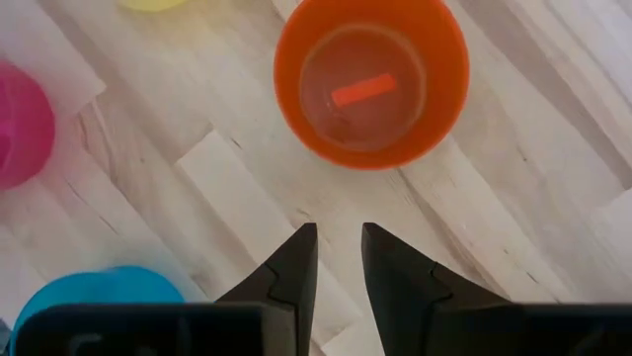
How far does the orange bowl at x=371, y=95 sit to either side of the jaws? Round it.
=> Should be 3 cm to the right.
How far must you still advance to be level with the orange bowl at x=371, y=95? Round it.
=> 15 cm.
